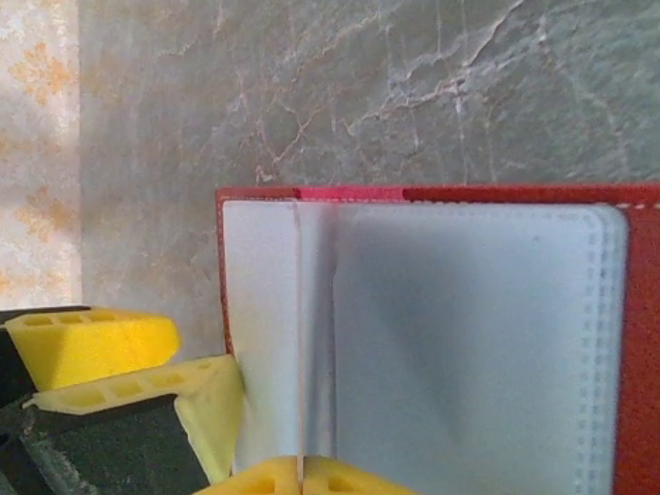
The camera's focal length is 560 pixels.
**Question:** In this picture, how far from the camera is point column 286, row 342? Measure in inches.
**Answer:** 5.5

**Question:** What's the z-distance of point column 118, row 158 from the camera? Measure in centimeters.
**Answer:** 37.5

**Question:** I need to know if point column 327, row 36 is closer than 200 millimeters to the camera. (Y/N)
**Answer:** Y

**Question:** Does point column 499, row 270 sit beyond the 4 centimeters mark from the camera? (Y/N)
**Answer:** Y

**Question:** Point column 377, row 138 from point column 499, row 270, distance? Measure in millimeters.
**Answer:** 51

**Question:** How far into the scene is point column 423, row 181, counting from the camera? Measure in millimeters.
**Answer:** 110

